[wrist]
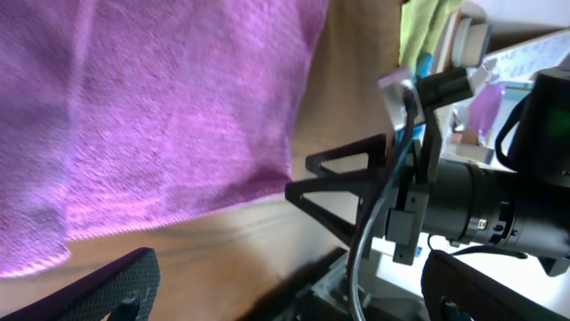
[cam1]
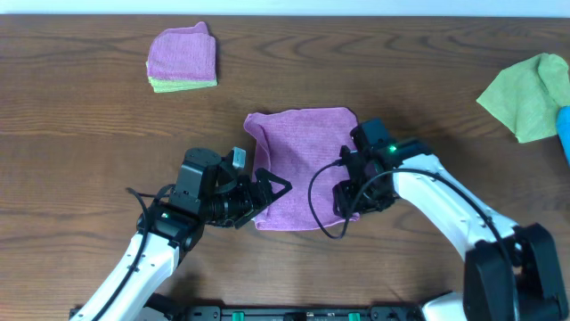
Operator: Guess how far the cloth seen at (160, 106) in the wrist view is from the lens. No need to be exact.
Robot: 18 cm
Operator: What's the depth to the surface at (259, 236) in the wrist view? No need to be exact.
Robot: 33 cm
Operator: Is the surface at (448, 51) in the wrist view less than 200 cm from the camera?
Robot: Yes
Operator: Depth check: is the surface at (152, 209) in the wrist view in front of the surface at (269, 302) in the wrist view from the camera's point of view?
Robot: Yes
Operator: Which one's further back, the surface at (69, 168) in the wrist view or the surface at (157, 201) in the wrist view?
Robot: The surface at (157, 201) in the wrist view
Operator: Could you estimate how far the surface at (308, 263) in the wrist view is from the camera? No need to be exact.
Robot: 47 cm
